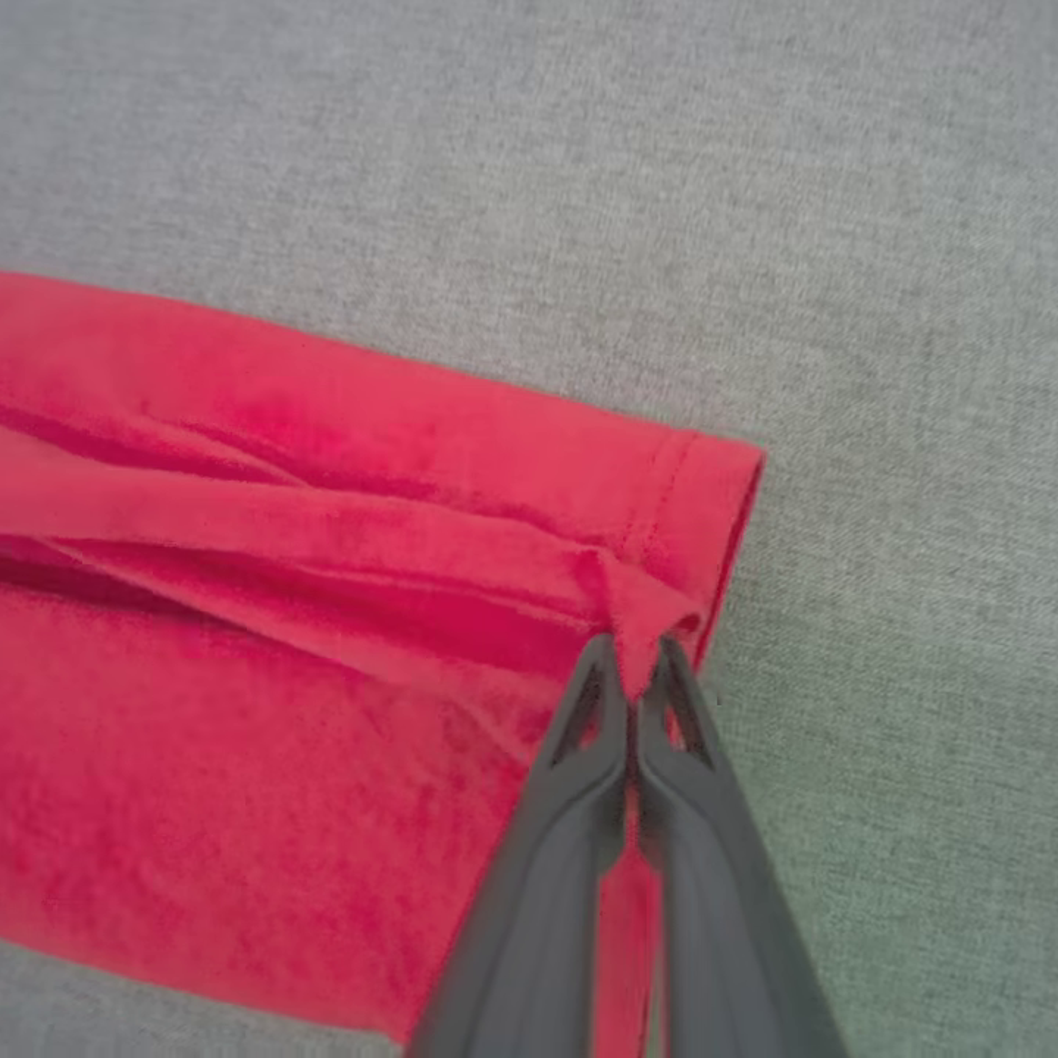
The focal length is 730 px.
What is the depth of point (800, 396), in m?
0.159
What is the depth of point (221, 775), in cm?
13.4
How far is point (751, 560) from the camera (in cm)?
15.2
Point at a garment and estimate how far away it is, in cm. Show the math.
Pixel: (162, 570)
Opposite edges: (68, 957), (230, 316)
Size in pixels = √((230 − 68)² + (957 − 316)²) = 661 px
Physical size ≈ 12.7 cm
Depth = focal length × physical size ÷ size in pixels = 730 × 12.7 ÷ 661 = 14.0 cm
